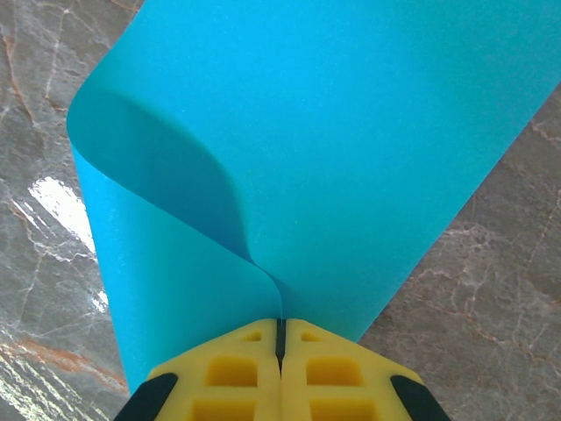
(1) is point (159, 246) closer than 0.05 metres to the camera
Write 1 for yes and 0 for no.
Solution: 0
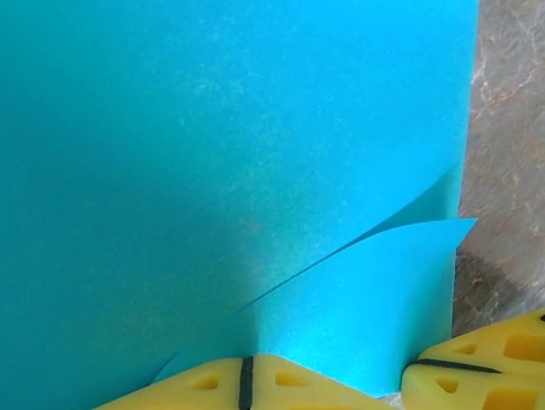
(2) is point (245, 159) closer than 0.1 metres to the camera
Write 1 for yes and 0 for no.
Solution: 1
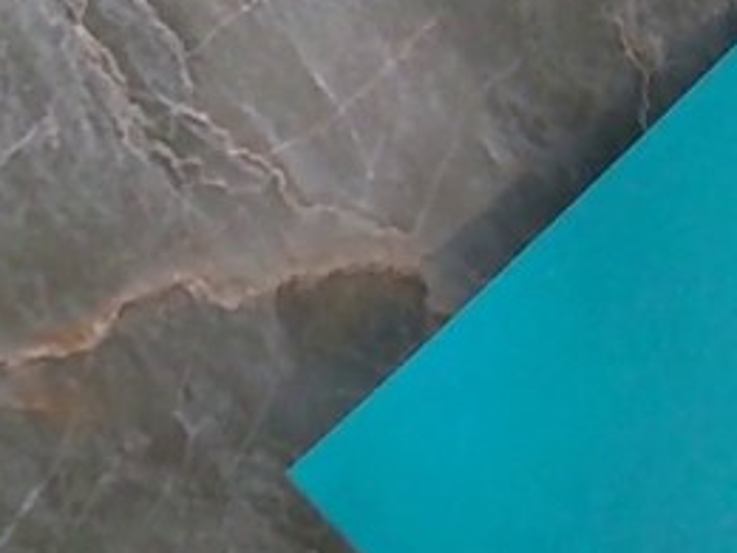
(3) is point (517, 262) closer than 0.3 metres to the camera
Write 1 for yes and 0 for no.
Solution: 1
